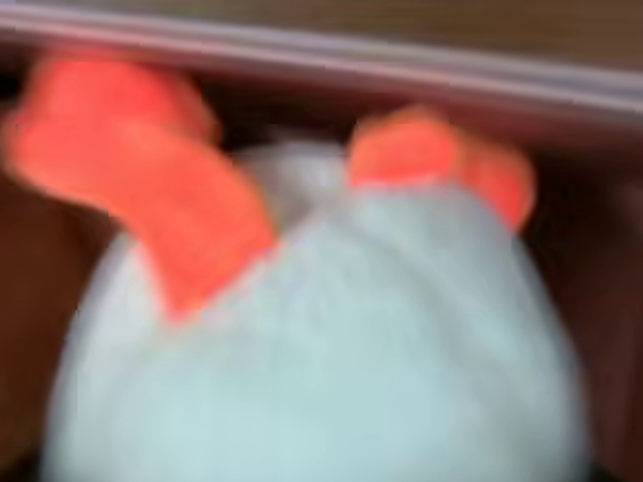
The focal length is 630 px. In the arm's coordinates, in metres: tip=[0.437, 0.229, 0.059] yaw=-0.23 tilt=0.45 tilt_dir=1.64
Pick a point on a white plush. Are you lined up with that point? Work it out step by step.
White plush: at (316, 382)
Where the gripper would land: (318, 452)
Gap right in the image ≈ 0.002 m
Gap up in the image ≈ 0.016 m
Image right, in the arm's axes = (cos(yaw), sin(yaw)) = (cos(-0.23), sin(-0.23)) = (0.974, -0.228)
Image up, in the arm's axes = (-sin(yaw), cos(yaw)) = (0.228, 0.974)
Move = gap right × image right + gap up × image up = 0.002 × (0.974, -0.228) + 0.016 × (0.228, 0.974) = (0.006, 0.015) m
New position = tip + move = (0.437, 0.229) + (0.006, 0.015) = (0.443, 0.244) m
Distance to move = √(0.006² + 0.015²) = 0.016 m
Lined up (within 0.02 m)? 0.016 < 0.02, so yes
